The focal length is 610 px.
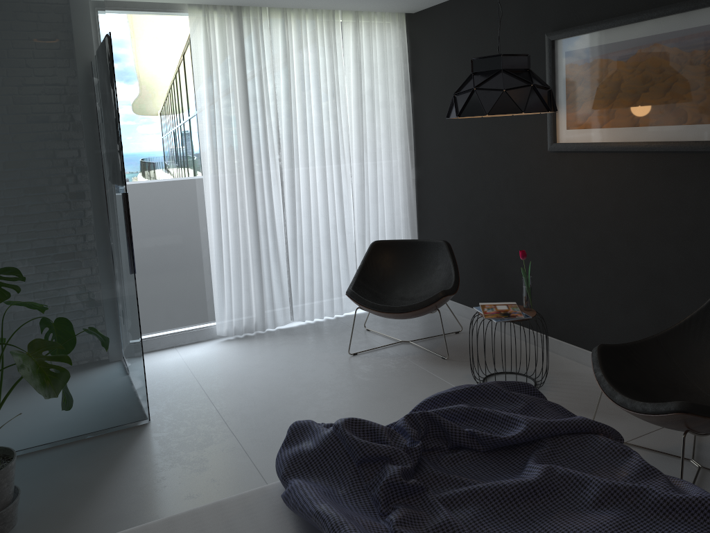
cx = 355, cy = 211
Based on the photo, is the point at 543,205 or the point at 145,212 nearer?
the point at 543,205

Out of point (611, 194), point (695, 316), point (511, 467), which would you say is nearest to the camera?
point (511, 467)

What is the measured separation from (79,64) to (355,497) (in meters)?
2.49

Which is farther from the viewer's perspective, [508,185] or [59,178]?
[508,185]

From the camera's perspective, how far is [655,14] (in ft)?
10.2

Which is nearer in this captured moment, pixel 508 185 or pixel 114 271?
pixel 114 271

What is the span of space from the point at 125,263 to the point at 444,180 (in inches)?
104

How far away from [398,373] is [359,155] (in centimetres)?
194

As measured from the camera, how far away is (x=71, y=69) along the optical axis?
3054mm

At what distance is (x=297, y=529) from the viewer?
170cm

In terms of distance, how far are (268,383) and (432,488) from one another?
2.25m

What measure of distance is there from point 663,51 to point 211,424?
10.1 ft

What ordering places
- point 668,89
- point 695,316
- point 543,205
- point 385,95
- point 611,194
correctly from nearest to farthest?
point 695,316 < point 668,89 < point 611,194 < point 543,205 < point 385,95

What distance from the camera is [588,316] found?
12.4 feet

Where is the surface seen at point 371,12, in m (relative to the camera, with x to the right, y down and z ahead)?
(0.14, -1.64, 5.05)

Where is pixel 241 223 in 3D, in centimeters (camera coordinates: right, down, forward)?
(-87, 9, 470)

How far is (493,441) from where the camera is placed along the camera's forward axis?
1810 mm

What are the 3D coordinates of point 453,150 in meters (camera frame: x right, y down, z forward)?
(0.78, -0.48, 4.82)

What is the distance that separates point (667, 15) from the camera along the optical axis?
3.06 meters

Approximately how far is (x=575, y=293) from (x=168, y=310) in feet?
9.52

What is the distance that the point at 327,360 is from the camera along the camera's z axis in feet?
13.6

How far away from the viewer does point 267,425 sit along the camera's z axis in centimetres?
327

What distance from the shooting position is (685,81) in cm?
303
